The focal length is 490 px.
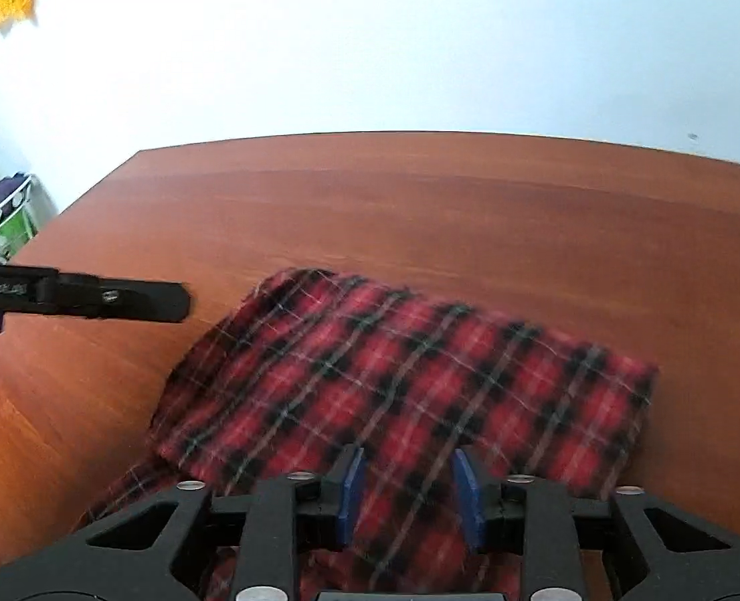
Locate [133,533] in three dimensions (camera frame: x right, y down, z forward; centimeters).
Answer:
(-4.2, 3.9, 7.3)

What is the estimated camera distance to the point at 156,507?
0.08 m

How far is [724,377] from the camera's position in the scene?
0.24 m

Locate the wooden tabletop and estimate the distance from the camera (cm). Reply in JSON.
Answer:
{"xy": [618, 243], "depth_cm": 34.7}

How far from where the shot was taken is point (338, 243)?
1.402 feet

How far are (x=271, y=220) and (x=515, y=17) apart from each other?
0.34 m

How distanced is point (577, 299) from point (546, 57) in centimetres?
31.3

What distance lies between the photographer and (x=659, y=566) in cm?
5.6

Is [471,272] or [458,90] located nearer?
[471,272]

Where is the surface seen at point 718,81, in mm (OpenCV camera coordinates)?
(341, -230, 375)

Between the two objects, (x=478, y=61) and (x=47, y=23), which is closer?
(x=478, y=61)

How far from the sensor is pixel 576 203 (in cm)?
40.0

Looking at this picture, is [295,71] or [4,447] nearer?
[4,447]

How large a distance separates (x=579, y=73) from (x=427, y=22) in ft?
0.60

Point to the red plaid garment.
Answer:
(417, 392)

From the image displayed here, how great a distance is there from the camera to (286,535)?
0.07 meters

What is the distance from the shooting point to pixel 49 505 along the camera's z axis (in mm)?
287

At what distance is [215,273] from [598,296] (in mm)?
324

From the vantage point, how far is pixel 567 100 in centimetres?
49.0
